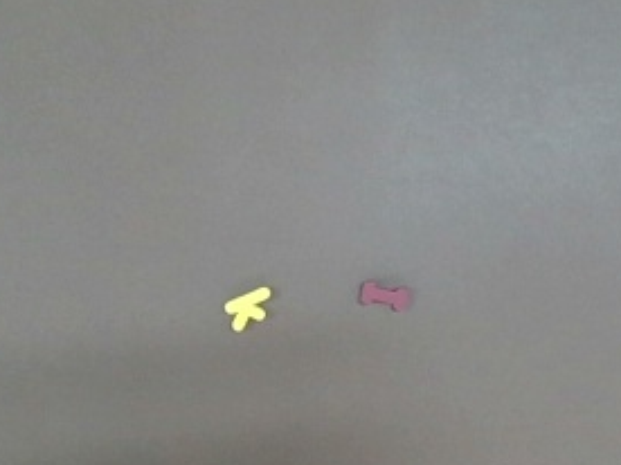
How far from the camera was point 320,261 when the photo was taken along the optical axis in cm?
61.6

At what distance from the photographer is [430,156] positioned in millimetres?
607

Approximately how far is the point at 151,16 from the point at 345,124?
0.497 feet

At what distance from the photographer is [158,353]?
62.7 cm

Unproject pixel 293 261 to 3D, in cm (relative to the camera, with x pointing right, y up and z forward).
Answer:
(-1.1, -2.1, 61.7)

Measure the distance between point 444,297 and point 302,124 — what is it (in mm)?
156

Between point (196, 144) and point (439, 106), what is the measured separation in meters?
0.17

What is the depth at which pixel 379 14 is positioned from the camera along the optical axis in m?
0.61

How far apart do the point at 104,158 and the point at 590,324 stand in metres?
0.36

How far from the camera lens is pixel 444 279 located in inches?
23.95

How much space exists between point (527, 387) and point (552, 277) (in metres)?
0.08

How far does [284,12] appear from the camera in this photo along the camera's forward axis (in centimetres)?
61.3

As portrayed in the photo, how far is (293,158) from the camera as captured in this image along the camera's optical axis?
0.61 meters

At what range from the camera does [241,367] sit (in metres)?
0.62

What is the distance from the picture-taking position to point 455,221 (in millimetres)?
606

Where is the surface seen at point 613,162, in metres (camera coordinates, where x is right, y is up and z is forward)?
(0.212, 0.049, 0.595)

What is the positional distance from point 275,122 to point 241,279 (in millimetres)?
112

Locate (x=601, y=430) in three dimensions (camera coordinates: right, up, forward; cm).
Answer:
(20.9, -14.2, 60.1)
